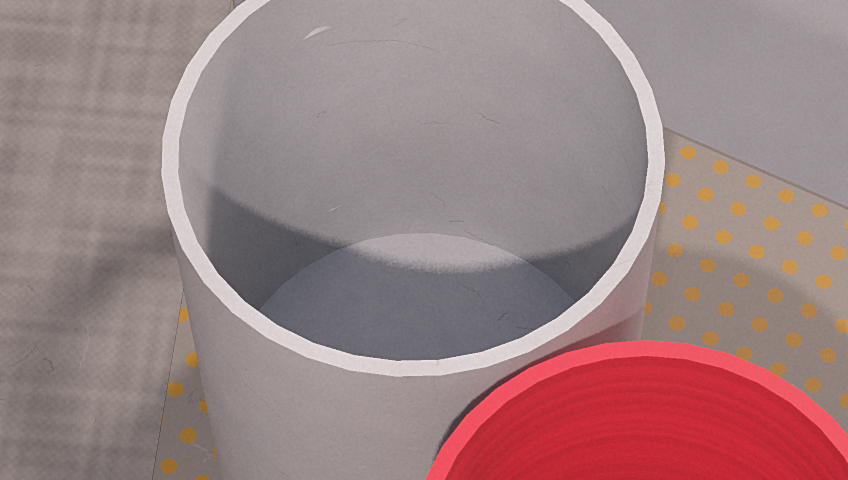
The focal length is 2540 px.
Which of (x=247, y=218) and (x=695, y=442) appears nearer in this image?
(x=695, y=442)

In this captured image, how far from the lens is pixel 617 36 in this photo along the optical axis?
1.550 feet

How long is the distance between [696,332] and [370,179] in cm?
8.1

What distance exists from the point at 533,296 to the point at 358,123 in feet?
0.212

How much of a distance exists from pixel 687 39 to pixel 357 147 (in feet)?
3.064

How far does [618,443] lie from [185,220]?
0.290 ft

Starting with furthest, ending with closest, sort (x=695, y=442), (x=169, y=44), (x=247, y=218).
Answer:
(x=169, y=44) > (x=247, y=218) > (x=695, y=442)

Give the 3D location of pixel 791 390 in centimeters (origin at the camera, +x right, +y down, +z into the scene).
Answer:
(6.3, 2.6, 43.6)

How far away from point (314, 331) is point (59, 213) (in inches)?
2.67

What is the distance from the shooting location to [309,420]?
1.524 ft

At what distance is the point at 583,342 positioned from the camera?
1.488 ft

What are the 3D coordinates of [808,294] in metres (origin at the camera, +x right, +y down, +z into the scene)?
(0.087, 0.012, 0.572)

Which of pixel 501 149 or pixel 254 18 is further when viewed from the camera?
pixel 501 149

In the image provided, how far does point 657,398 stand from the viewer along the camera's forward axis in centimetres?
45.0

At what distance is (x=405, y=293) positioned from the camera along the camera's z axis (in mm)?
568

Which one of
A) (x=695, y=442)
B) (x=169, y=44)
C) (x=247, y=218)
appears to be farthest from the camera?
(x=169, y=44)

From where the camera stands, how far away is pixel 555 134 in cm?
51.7

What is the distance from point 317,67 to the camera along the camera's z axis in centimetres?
50.6

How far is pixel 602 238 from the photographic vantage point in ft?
1.732

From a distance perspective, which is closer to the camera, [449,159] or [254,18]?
[254,18]

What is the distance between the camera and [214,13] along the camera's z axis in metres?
0.609

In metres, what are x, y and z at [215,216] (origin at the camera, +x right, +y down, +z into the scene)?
(-0.042, -0.005, 0.510)
